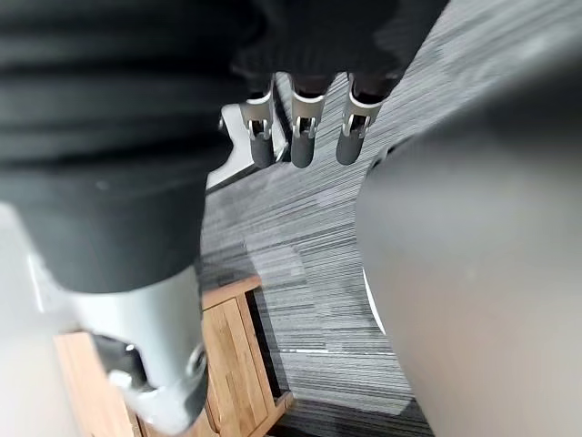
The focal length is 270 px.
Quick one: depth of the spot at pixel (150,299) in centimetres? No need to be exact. The distance from the camera to the spot at pixel (150,299) is 7 cm.
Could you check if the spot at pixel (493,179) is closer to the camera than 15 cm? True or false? true
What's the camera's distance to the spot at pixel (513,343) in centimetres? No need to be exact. Seen from the camera, the spot at pixel (513,343) lies at a depth of 6 cm.
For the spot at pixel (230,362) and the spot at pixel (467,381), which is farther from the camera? Comparing how far the spot at pixel (230,362) and the spot at pixel (467,381) are from the camera, the farther is the spot at pixel (230,362).
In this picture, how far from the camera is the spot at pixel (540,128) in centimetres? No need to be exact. The camera sees the spot at pixel (540,128) at a depth of 6 cm.
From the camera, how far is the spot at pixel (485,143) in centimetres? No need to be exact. The range from the camera to the spot at pixel (485,143) is 7 cm.
